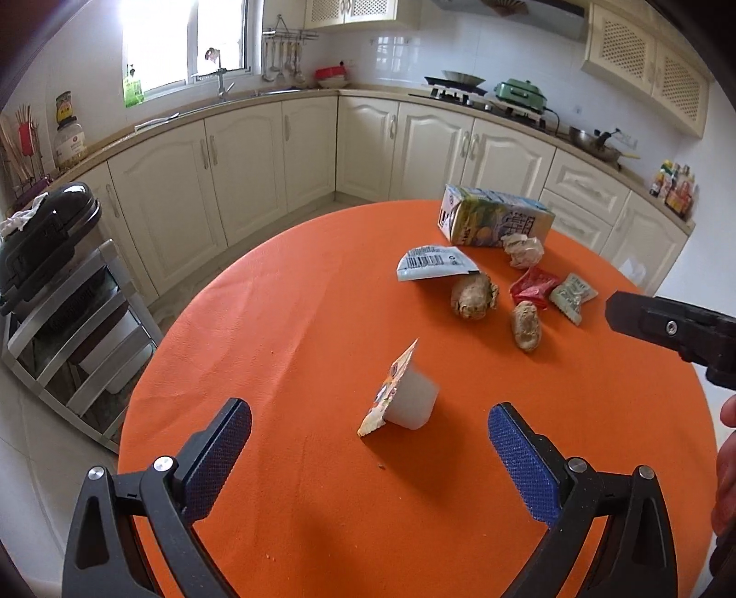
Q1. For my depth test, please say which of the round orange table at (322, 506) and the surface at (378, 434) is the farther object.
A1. the surface at (378, 434)

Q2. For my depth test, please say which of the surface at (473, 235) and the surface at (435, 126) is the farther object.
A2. the surface at (435, 126)

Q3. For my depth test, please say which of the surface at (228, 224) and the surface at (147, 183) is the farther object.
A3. the surface at (228, 224)

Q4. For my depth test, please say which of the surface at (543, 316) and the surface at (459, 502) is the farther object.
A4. the surface at (543, 316)

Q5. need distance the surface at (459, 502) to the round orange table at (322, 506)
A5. 75 mm

